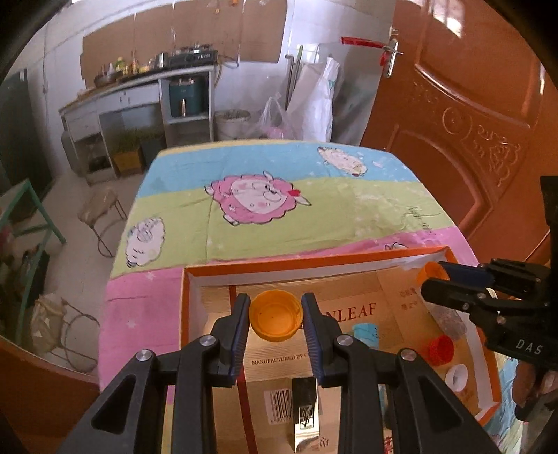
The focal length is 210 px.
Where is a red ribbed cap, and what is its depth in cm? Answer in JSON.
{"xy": [440, 350], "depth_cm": 14.4}
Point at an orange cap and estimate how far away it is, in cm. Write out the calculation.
Position in the image: (275, 316)
Endpoints: (276, 288), (276, 342)
Apparent span = 342 - 288 = 54 px
Actual span: about 3.1 cm
Distance = focal length * actual span / apparent span = 210 * 3.1 / 54 = 12.1 cm
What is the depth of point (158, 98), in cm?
97.1
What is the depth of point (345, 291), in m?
0.194
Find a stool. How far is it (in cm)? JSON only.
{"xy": [101, 206], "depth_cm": 74.9}
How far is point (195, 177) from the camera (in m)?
0.294
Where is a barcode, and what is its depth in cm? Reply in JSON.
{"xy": [278, 405], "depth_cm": 12.4}
